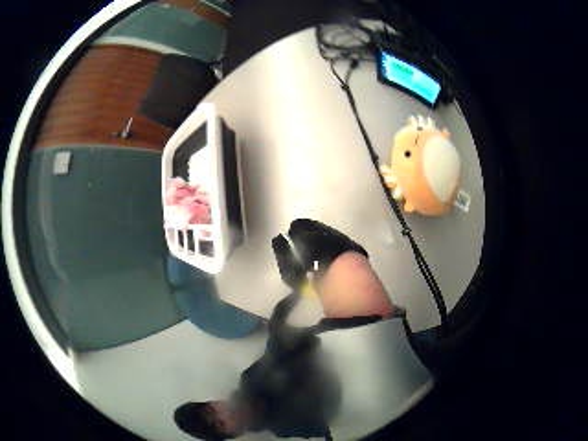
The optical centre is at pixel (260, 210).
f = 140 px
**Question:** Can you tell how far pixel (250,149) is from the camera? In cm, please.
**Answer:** 38

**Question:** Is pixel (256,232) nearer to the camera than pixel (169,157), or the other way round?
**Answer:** pixel (256,232)

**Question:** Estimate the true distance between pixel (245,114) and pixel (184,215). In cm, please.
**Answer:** 34

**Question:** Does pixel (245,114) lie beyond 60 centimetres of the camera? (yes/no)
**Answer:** no

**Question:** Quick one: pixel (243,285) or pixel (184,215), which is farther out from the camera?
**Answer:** pixel (243,285)

